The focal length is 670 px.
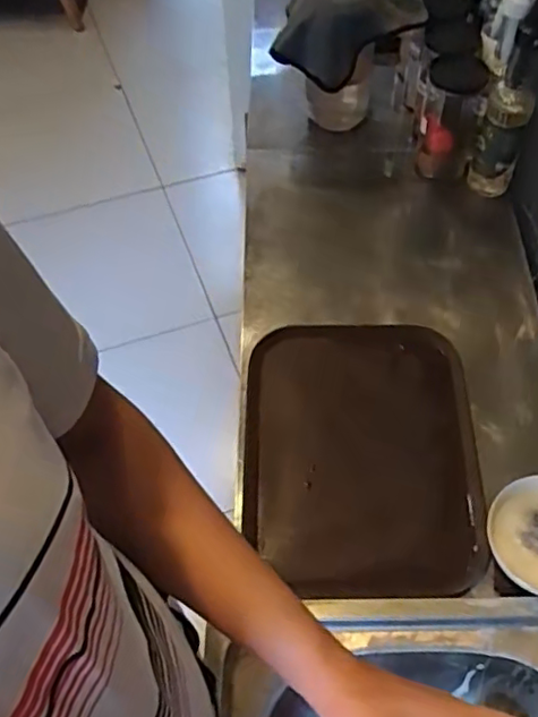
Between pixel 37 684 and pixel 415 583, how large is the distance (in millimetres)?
566

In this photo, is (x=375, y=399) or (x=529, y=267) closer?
(x=375, y=399)

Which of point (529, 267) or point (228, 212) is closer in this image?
point (529, 267)

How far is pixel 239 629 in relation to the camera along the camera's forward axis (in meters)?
0.462

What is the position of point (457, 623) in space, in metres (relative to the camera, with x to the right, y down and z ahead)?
(0.214, 0.302, 0.729)

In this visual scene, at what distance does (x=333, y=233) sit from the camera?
119.3cm

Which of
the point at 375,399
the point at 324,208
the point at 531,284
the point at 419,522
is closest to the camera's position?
the point at 419,522

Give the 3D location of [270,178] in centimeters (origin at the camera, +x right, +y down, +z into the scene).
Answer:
(0.4, -31.7, 122.3)

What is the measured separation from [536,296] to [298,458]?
46.6cm

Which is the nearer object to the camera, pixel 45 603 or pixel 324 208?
pixel 45 603

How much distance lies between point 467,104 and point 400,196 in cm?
22.3

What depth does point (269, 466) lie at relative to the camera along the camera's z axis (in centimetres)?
88.4

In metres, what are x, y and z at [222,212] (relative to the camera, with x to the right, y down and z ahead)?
(-0.146, -0.467, 2.228)

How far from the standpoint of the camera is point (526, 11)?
3.323 ft

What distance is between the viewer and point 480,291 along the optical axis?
115.1cm

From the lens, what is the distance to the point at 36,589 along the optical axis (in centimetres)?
28.0

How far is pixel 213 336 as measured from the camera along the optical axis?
6.356 feet

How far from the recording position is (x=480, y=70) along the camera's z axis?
3.481 ft

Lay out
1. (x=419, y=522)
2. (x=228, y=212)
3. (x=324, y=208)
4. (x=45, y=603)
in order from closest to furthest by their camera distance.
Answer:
1. (x=45, y=603)
2. (x=419, y=522)
3. (x=324, y=208)
4. (x=228, y=212)

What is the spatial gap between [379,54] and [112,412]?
1.141 meters

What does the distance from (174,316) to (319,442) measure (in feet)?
3.809

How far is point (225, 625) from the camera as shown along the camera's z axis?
468 mm

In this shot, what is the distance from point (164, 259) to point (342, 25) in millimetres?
1079
